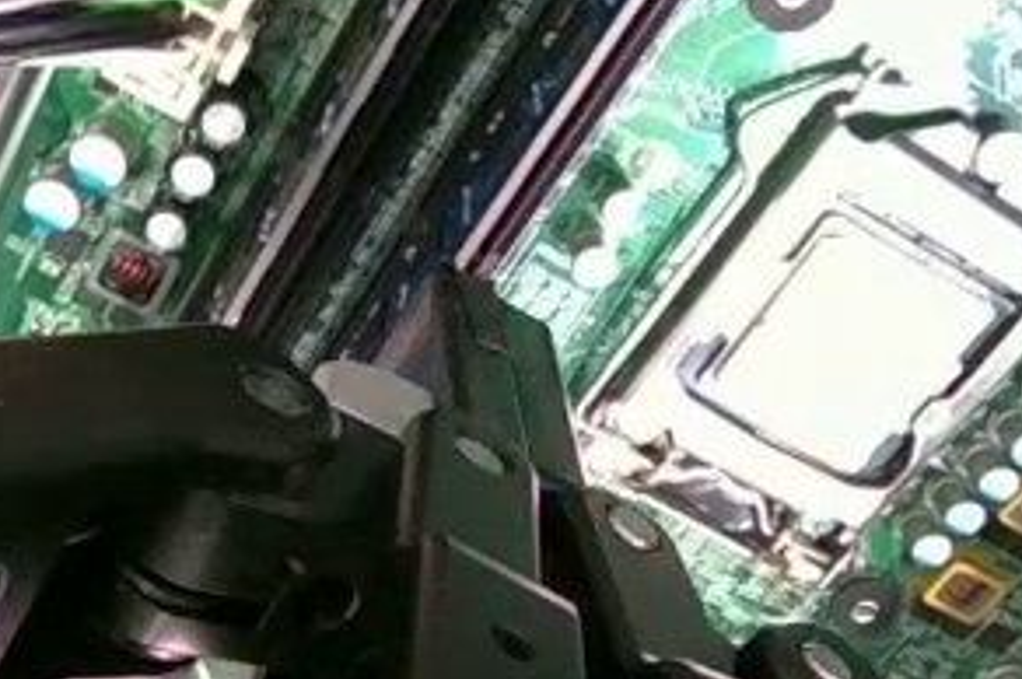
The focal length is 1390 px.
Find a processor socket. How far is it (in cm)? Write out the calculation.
Location: (831, 330)
Edges: (674, 506), (971, 175)
Apparent size = sqrt((971 - 674)^2 + (506 - 175)^2) = 445 px
Physical size: about 6.6 cm
Depth = focal length * physical size / apparent size = 1390 * 6.6 / 445 = 20.6 cm
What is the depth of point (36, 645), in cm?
10.7
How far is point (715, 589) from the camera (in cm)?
23.4
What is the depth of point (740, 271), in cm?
19.9
